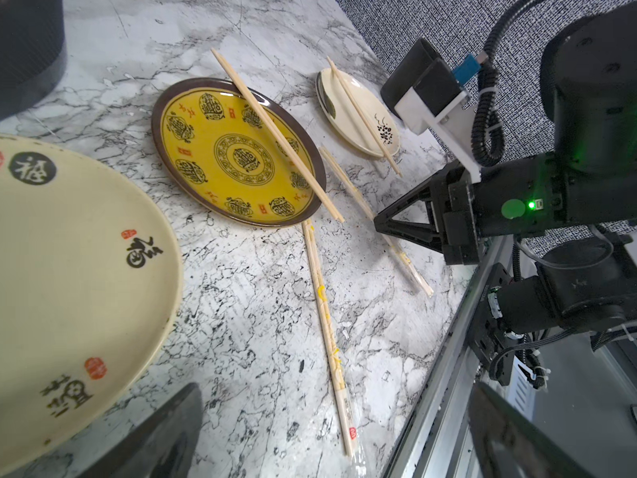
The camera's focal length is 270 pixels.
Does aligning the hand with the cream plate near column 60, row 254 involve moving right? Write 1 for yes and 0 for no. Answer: 0
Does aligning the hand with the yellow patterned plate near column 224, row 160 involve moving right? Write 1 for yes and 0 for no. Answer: 0
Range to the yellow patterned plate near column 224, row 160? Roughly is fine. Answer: 9 inches
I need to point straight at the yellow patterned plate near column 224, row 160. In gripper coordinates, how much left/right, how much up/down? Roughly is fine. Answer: left: 4 inches / up: 2 inches
